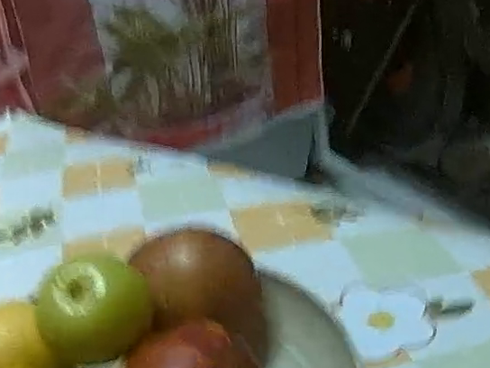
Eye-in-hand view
If I drag the green apple located at (x=92, y=305) straight away from the exercise bike located at (x=447, y=81), which way does it move in the image, right or left?
left
If the two objects were slid sideways until they lined up along the camera's line of sight, which would be blocked from view, the green apple located at (x=92, y=305) or the exercise bike located at (x=447, y=81)?
the exercise bike
Counting the green apple located at (x=92, y=305) and the exercise bike located at (x=447, y=81), how many lie further right in the image than the exercise bike located at (x=447, y=81): none or one?
none
